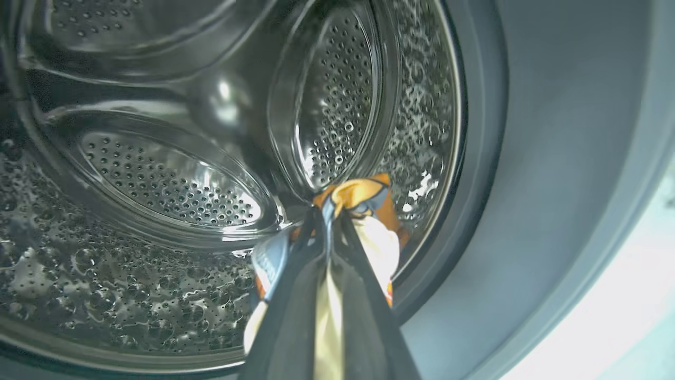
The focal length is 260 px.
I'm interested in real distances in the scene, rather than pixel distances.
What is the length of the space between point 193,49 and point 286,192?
250mm

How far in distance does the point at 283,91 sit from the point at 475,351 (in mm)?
367

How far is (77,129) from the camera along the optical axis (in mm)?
338

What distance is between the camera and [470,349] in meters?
0.146

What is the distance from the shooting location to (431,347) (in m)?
0.167

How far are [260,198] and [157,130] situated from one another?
18.6 centimetres

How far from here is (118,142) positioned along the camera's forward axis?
0.369 metres

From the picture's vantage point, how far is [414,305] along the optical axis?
0.615 ft

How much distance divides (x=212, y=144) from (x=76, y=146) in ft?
0.576

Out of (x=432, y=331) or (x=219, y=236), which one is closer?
(x=432, y=331)

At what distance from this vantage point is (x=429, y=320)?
6.85 inches

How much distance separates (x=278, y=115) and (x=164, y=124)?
166 millimetres

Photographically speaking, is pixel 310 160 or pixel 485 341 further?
pixel 310 160

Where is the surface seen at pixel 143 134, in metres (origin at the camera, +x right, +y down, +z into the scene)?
(-0.285, -0.076, 0.376)

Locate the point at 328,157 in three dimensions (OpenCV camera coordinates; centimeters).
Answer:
(-1.3, -4.6, 42.3)

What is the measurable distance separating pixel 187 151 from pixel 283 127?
0.499 ft

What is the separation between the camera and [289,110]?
400 millimetres

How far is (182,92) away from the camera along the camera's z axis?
35.6cm

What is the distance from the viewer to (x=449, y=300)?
0.165 m

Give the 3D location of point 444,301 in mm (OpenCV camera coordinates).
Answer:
(70, 75, 168)
